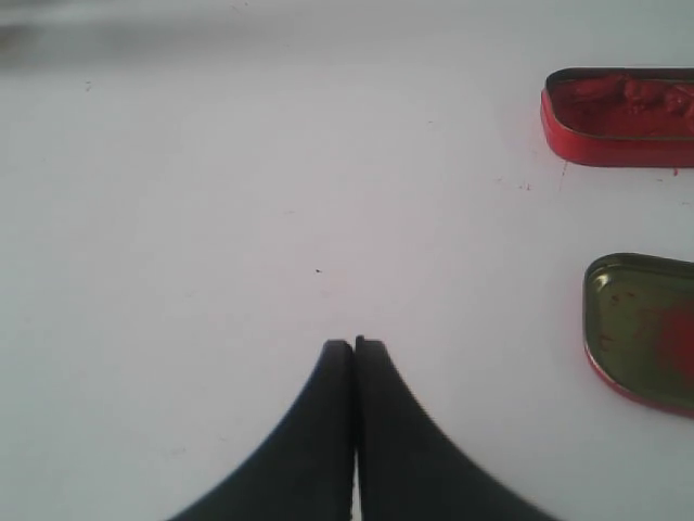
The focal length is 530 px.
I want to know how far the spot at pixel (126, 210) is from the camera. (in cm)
33.2 cm
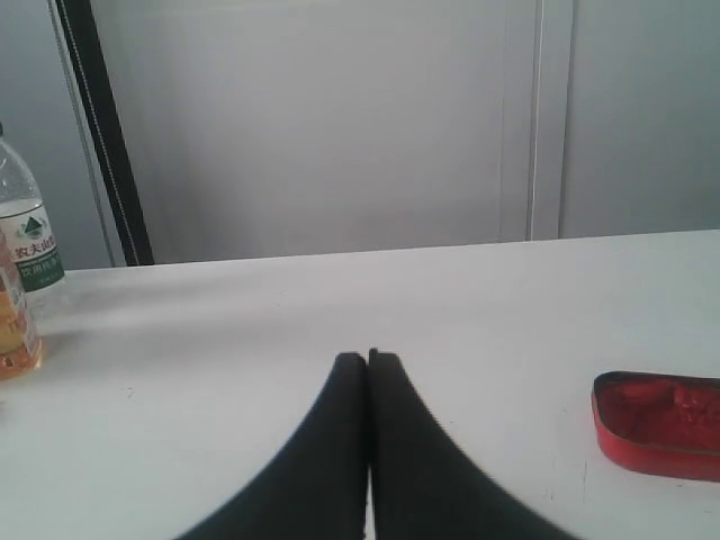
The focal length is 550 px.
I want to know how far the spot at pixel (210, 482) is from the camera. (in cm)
38.3 cm
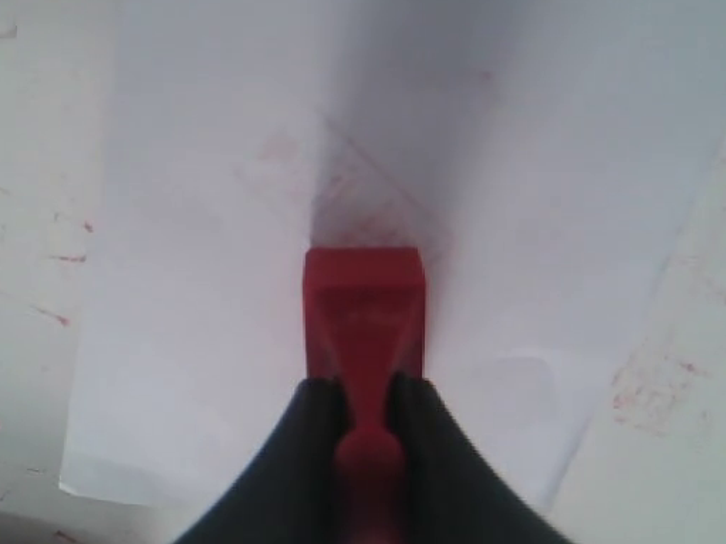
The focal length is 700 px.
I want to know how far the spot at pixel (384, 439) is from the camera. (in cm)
9.6 cm
